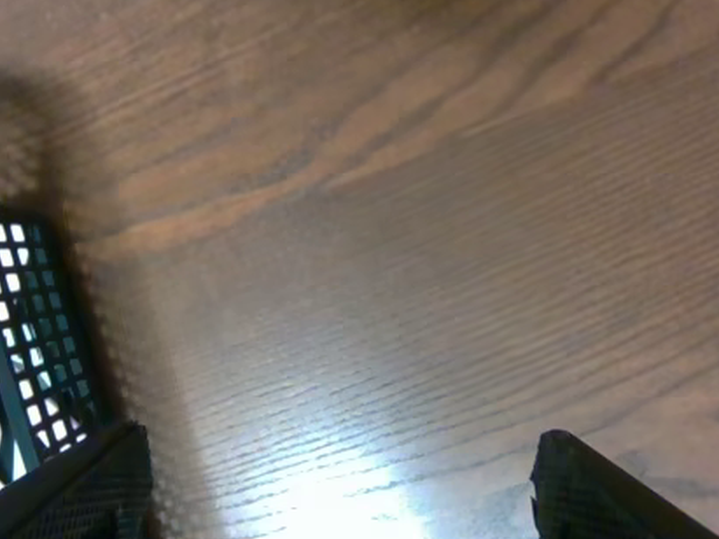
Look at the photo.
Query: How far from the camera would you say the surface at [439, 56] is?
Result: 29.0 centimeters.
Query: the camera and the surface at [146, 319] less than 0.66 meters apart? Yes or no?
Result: Yes.
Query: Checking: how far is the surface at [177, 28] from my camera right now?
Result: 30.1 centimeters.
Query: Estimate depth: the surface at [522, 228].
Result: 29.3 centimeters.
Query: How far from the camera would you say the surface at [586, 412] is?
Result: 29.7 centimeters.
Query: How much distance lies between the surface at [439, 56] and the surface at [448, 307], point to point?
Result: 12.9 centimeters.
